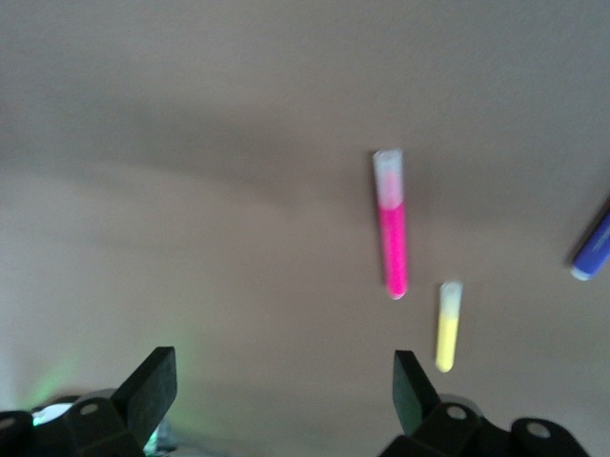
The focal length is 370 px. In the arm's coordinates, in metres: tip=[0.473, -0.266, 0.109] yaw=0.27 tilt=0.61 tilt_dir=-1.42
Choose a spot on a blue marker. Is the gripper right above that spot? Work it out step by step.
Blue marker: pixel (594, 254)
Going straight down, the gripper lands at: (305, 211)
Offset right in the image ≈ 0.200 m
Offset up in the image ≈ -0.024 m
Image right, in the arm's axes = (cos(yaw), sin(yaw)) = (cos(0.27), sin(0.27)) = (0.964, 0.267)
Image up, in the arm's axes = (-sin(yaw), cos(yaw)) = (-0.267, 0.964)
Move = offset right × image right + offset up × image up = 0.200 × (0.964, 0.267) + (-0.024) × (-0.267, 0.964) = (0.199, 0.030) m
Target = tip + move = (0.473, -0.266) + (0.199, 0.030) = (0.672, -0.236) m
Distance to move = √(0.199² + 0.030²) = 0.201 m
Lined up (within 0.02 m)? 0.201 ≥ 0.02, so no
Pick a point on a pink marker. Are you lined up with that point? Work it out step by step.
Pink marker: pixel (386, 161)
Going straight down, the gripper lands at: (305, 211)
Offset right in the image ≈ 0.050 m
Offset up in the image ≈ 0.043 m
Image right, in the arm's axes = (cos(yaw), sin(yaw)) = (cos(0.27), sin(0.27)) = (0.964, 0.267)
Image up, in the arm's axes = (-sin(yaw), cos(yaw)) = (-0.267, 0.964)
Move = offset right × image right + offset up × image up = 0.050 × (0.964, 0.267) + 0.043 × (-0.267, 0.964) = (0.037, 0.055) m
Target = tip + move = (0.473, -0.266) + (0.037, 0.055) = (0.510, -0.211) m
Distance to move = √(0.037² + 0.055²) = 0.066 m
Lined up (within 0.02 m)? 0.066 ≥ 0.02, so no
